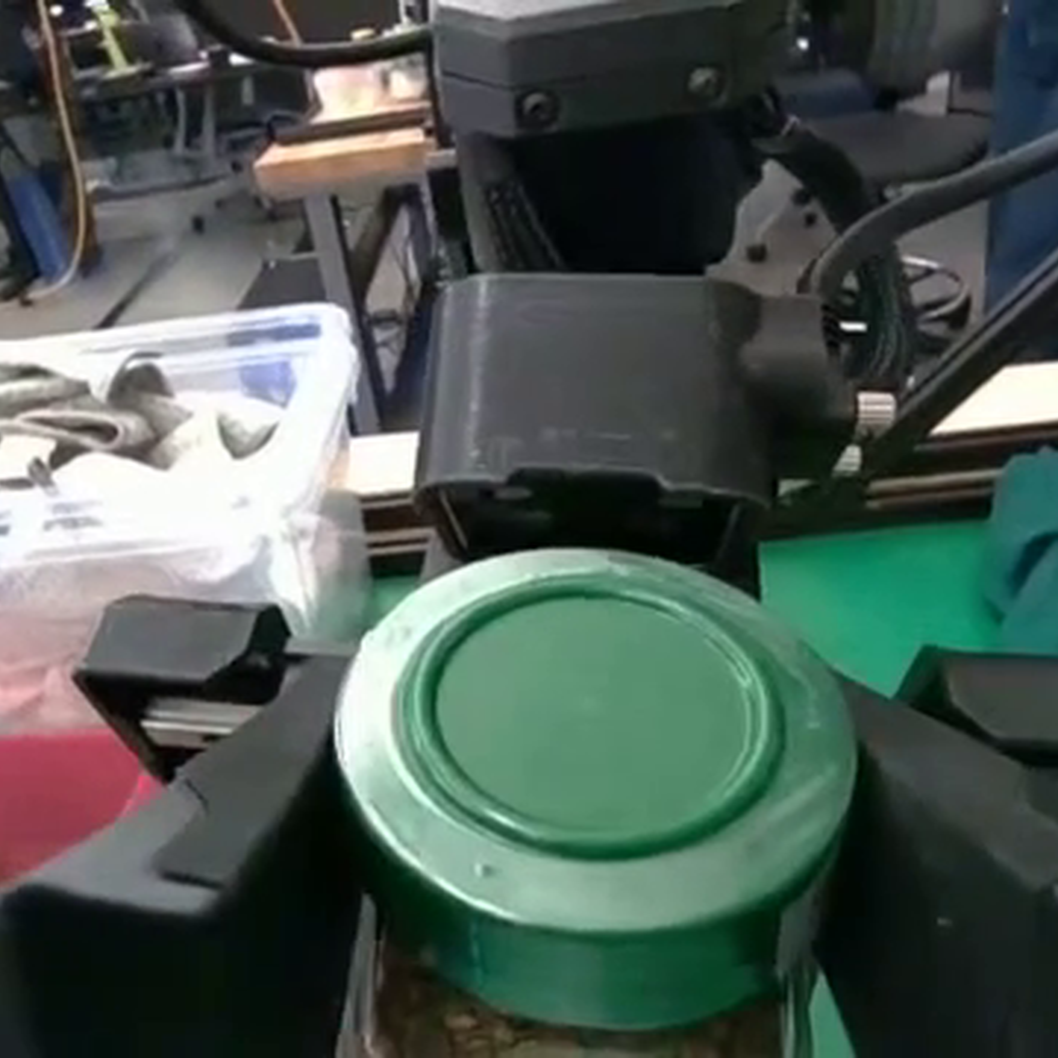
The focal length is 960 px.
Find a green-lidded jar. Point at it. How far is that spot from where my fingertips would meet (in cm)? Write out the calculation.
Where the fingertips would meet: pixel (564, 705), depth ≈ 11.0 cm
Green-lidded jar: pixel (595, 730), depth ≈ 8.0 cm
Ahead = object depth − fingertip depth = 8.0 − 11.0 = -3.0 cm
Right of the fingertips ≈ 0.0 cm
Down from the fingertips ≈ -0.3 cm
Straight-line distance = √(ahead² + right² + down²) = √((-3.0)² + 0.0² + (-0.3)²) = 3.0 cm
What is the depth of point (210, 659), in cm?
16.3
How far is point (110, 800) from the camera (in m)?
0.432
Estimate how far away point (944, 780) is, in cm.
7.3
